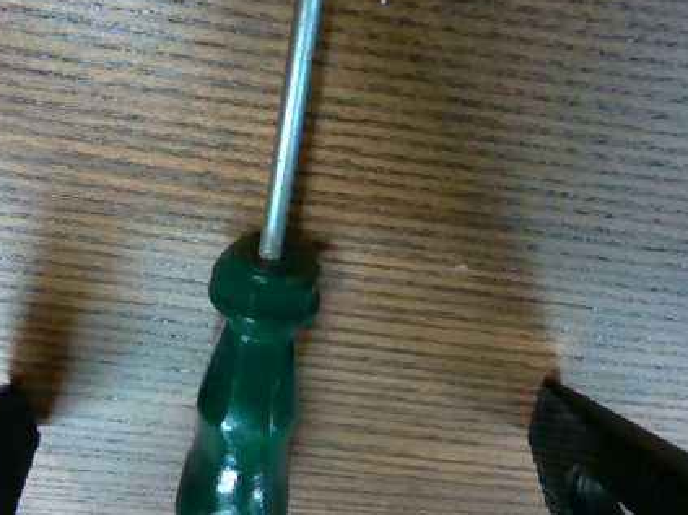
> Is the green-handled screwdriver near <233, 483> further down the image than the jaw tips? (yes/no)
yes
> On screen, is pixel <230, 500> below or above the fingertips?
below
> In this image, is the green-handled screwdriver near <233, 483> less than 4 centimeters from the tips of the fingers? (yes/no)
yes
